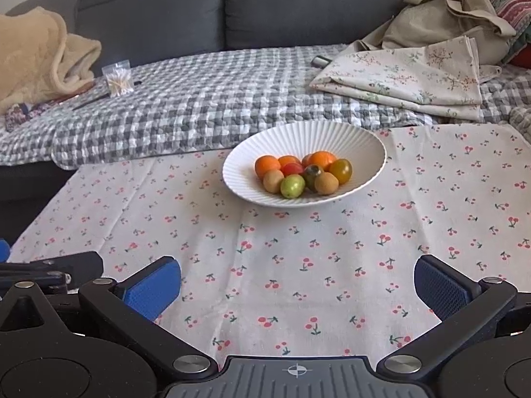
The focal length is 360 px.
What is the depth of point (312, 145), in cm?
54.7
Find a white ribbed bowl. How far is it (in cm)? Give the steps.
Location: (355, 144)
Edges: (222, 174), (385, 153)
Span in the image = √((385 - 222)² + (174 - 153)²) = 164 px
Real span ≈ 21.7 cm
Distance = focal length · real span / span in the image = 360 · 21.7 / 164 = 47.6 cm
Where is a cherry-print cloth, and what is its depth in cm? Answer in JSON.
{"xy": [320, 279], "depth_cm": 34.9}
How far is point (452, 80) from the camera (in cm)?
61.5
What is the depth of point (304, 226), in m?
0.426
